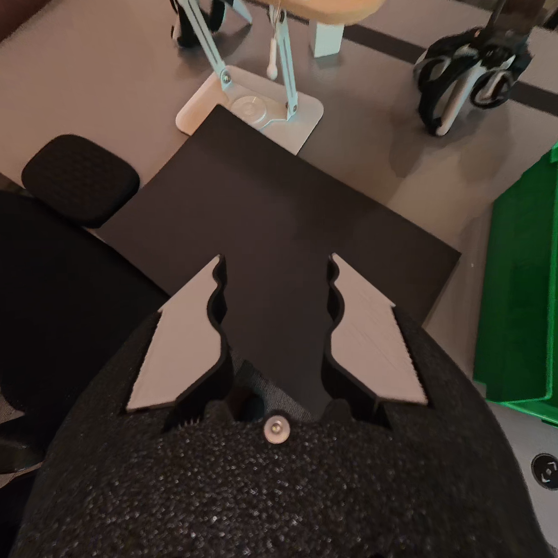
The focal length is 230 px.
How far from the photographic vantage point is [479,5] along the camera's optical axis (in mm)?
1548

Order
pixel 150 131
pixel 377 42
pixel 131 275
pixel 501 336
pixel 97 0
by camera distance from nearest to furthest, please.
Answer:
pixel 501 336 < pixel 131 275 < pixel 150 131 < pixel 377 42 < pixel 97 0

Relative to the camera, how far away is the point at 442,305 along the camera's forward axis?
314mm

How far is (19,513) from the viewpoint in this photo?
0.259 m

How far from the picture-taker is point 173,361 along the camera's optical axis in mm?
70

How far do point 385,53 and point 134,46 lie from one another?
19.30 inches

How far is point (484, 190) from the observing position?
1.168 feet

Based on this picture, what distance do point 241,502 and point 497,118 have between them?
0.592 metres

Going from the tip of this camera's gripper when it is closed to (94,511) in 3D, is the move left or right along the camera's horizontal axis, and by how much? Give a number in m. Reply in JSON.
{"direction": "left", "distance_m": 0.031}

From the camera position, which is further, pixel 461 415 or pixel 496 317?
pixel 496 317

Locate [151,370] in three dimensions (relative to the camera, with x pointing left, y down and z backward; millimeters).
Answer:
(37, 27, -68)

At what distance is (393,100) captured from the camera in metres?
0.407

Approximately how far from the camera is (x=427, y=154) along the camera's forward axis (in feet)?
1.236

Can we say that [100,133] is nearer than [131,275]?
No

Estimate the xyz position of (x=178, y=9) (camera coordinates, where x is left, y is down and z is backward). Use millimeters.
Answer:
(172, -464, -403)

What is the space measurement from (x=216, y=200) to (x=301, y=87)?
0.273m

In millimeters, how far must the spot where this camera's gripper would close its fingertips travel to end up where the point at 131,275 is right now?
267

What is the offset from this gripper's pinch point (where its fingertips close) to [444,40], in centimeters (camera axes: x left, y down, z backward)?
(-23.2, -31.9, -17.4)

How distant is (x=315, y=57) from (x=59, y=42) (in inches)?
20.64

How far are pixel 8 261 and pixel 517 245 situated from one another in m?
0.573

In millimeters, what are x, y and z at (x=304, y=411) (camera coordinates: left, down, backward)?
(-29, 154, -272)

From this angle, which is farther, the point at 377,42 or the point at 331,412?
the point at 377,42

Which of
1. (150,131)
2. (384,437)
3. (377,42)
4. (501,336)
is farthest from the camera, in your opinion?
(377,42)

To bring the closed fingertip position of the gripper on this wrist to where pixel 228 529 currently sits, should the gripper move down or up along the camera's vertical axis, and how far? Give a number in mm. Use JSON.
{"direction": "down", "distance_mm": 55}

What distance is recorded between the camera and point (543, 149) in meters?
0.369

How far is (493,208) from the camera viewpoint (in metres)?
0.347

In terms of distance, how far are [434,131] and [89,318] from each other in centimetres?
54.2
